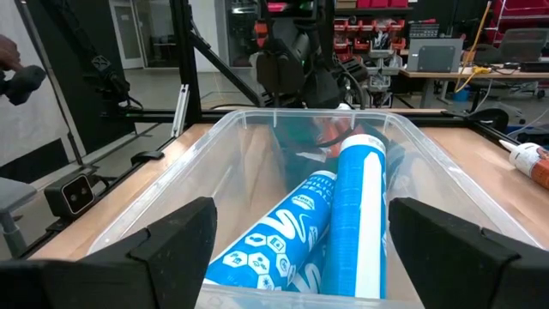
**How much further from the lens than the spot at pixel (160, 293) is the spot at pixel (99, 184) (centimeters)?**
Depth-wise, the spot at pixel (99, 184) exceeds the spot at pixel (160, 293) by 41.3 centimetres.

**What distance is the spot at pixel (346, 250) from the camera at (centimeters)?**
Looking through the camera, the spot at pixel (346, 250) is about 18.8 centimetres away.

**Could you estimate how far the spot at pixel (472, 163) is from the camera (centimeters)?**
The camera sees the spot at pixel (472, 163) at a depth of 51.7 centimetres.

